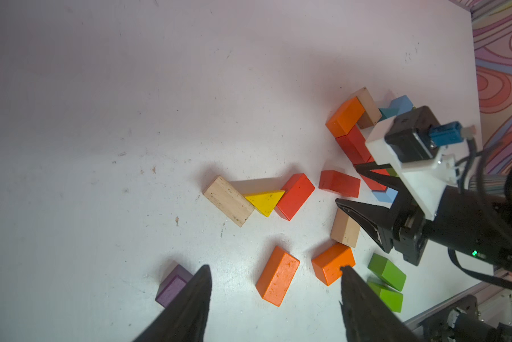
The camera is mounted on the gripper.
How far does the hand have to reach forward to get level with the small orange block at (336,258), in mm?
About 136mm.
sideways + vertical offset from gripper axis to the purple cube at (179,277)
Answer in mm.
Shift 102mm left and 104mm down.
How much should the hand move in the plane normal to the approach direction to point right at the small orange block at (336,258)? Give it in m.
Shift 0.095m right and 0.154m down.
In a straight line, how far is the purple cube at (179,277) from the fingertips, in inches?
My estimate: 6.4in.
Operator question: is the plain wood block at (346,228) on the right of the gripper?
Yes.
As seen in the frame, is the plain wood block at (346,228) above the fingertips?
Yes.
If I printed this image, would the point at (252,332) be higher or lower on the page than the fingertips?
The point at (252,332) is lower in the image.
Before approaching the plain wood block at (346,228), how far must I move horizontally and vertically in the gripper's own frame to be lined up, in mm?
Go 113mm right and 125mm down.
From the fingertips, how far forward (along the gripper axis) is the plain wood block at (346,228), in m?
It's 0.163m.
